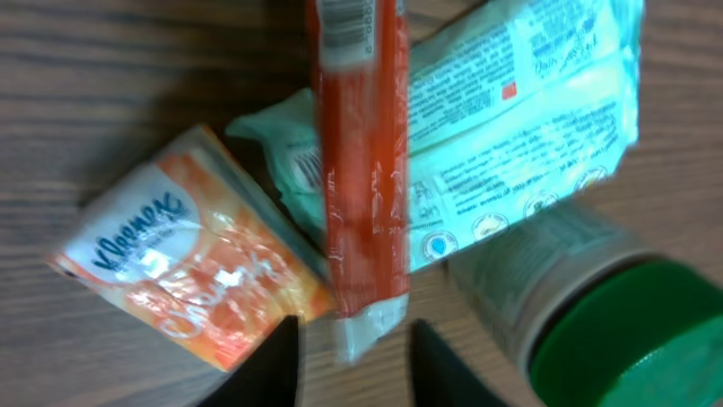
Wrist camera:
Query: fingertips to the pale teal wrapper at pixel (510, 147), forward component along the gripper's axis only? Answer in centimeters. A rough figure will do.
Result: 5cm
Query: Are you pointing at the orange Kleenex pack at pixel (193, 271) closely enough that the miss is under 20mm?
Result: No
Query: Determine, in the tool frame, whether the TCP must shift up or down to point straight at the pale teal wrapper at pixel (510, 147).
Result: Up
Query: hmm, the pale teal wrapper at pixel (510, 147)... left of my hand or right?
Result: Right
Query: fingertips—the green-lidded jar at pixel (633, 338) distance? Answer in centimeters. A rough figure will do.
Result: 8cm
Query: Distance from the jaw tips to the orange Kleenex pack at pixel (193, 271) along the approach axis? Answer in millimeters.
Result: 16mm
